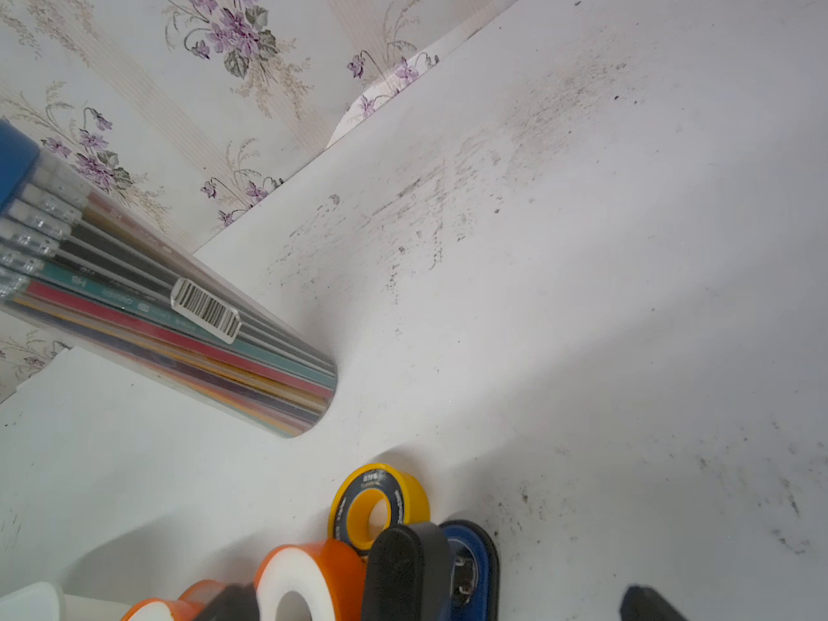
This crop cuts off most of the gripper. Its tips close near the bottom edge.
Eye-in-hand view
the rolls located at <313, 581> range from camera: 0.207 m.
left or right from the jaws to the rolls located at <313, 581>: Left.
